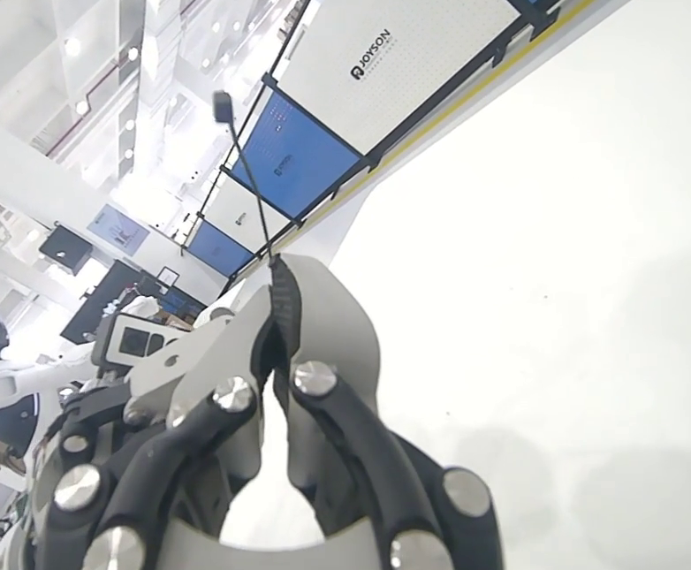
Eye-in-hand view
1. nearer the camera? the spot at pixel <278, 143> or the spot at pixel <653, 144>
The spot at pixel <653, 144>
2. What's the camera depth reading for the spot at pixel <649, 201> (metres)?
0.238 meters
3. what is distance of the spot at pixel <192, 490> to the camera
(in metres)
0.074 meters
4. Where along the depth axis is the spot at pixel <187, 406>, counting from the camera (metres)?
0.086 meters
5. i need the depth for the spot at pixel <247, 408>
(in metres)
0.084 meters
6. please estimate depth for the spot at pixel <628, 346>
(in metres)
0.199 meters
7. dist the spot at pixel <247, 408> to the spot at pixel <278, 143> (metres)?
3.322 meters
